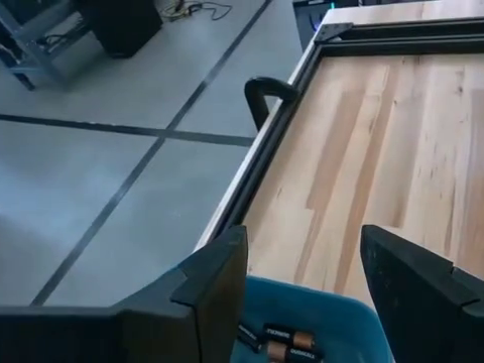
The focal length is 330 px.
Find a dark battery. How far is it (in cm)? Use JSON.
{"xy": [278, 333], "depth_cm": 29.0}
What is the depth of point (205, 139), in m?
1.947
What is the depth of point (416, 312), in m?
0.073
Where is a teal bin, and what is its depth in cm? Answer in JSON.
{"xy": [328, 314], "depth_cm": 25.9}
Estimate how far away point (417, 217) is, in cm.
35.2
